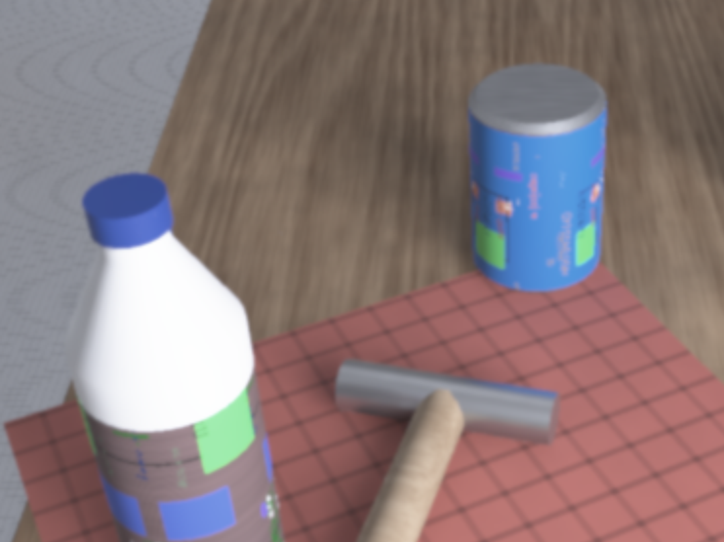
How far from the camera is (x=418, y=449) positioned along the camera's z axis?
0.61m

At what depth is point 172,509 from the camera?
520mm

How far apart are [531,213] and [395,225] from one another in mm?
126

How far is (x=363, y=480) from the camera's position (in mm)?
634

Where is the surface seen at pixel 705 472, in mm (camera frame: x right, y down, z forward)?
(165, 97, 619)

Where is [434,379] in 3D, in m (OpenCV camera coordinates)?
(0.036, 0.054, 0.650)

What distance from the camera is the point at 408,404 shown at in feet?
2.13

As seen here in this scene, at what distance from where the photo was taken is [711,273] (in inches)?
29.41

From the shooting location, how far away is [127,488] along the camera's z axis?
51.9 centimetres

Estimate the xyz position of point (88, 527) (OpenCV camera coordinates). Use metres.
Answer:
(-0.129, 0.122, 0.624)

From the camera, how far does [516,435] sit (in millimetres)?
637

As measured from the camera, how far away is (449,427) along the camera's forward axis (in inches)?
24.75

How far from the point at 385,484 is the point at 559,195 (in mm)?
195

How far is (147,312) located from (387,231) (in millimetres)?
343

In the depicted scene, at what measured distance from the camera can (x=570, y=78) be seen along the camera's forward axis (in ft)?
2.35
